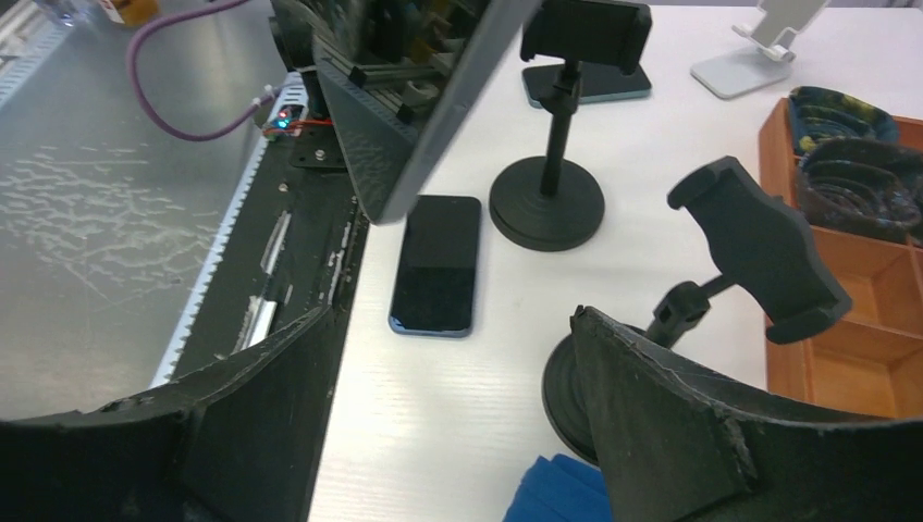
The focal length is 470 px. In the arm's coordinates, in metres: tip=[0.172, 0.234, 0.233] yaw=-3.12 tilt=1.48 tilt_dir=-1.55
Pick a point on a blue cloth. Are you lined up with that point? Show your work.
Blue cloth: at (562, 486)
Going straight down, the gripper lands at: (457, 463)
Gap right in the image ≈ 0.065 m
Gap up in the image ≈ -0.022 m
Image right, in the arm's axes = (cos(yaw), sin(yaw)) = (cos(-3.12), sin(-3.12)) = (-1.000, -0.022)
Image up, in the arm's axes = (-sin(yaw), cos(yaw)) = (0.022, -1.000)
Move = gap right × image right + gap up × image up = 0.065 × (-1.000, -0.022) + (-0.022) × (0.022, -1.000) = (-0.065, 0.021) m
Target = tip + move = (0.172, 0.234) + (-0.065, 0.021) = (0.107, 0.255) m
Length of the move = √((-0.065)² + 0.021²) = 0.068 m
Lined up (within 0.02 m)? 0.068 ≥ 0.02, so no
